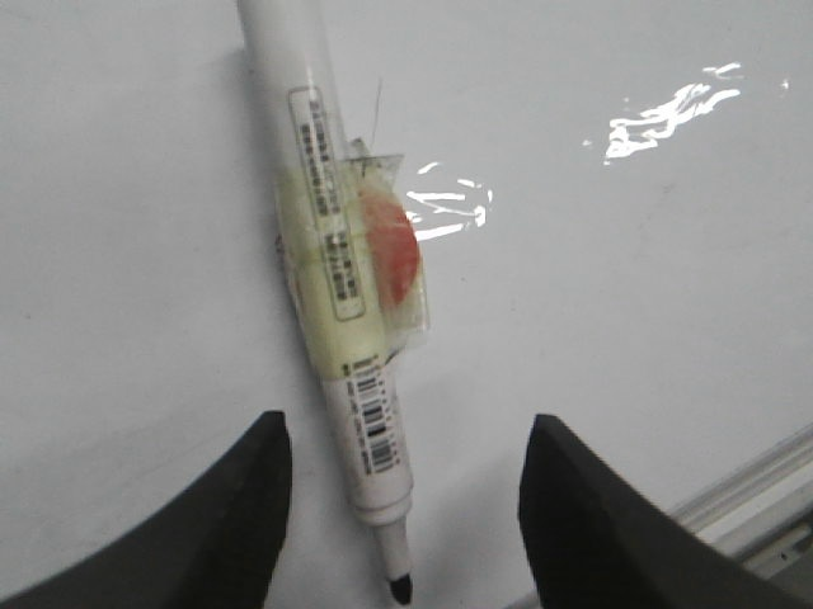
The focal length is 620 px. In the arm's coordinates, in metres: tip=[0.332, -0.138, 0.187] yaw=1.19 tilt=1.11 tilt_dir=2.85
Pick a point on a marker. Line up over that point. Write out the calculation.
Marker: pixel (332, 269)
Going straight down, the gripper lands at: (420, 508)
Error right in the picture ≈ -0.012 m
Error up in the picture ≈ 0.029 m
Picture right, in the arm's axes = (cos(yaw), sin(yaw)) = (cos(1.19), sin(1.19)) = (0.372, 0.928)
Picture up, in the arm's axes = (-sin(yaw), cos(yaw)) = (-0.928, 0.372)
Move = error right × picture right + error up × picture up = -0.012 × (0.372, 0.928) + 0.029 × (-0.928, 0.372) = (-0.031, 0.000) m
New position = tip + move = (0.332, -0.138) + (-0.031, 0.000) = (0.301, -0.138) m
Length of the move = √((-0.031)² + 0.000²) = 0.031 m
Lined up already (within 0.02 m)? 0.031 ≥ 0.02, so no
